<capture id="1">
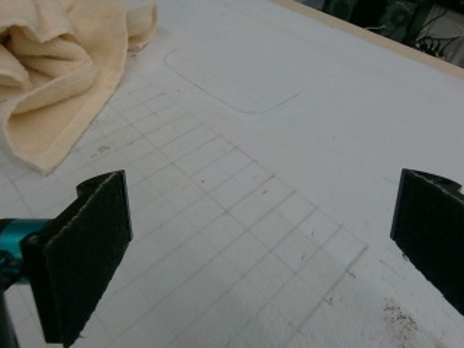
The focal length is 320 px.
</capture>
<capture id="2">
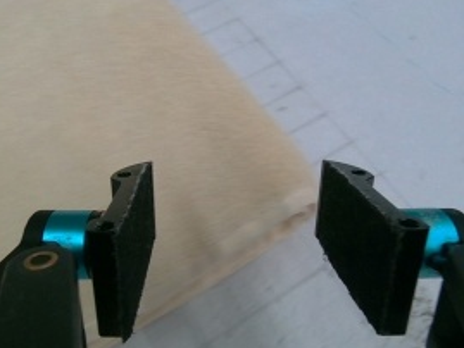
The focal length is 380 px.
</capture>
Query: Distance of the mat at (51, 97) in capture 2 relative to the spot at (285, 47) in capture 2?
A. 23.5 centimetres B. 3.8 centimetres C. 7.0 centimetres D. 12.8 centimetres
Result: D.
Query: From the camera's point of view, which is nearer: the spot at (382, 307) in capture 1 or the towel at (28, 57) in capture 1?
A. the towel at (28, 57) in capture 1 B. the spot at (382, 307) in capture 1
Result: B.
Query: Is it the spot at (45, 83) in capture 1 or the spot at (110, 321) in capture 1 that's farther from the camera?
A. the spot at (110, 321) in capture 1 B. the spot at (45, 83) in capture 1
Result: B.
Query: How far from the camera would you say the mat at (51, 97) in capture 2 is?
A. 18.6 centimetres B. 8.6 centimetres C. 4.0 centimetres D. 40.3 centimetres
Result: A.
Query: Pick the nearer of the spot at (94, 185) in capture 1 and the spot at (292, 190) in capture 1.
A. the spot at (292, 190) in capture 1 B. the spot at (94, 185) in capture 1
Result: B.
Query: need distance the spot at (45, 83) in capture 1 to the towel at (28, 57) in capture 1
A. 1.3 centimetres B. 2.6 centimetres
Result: B.
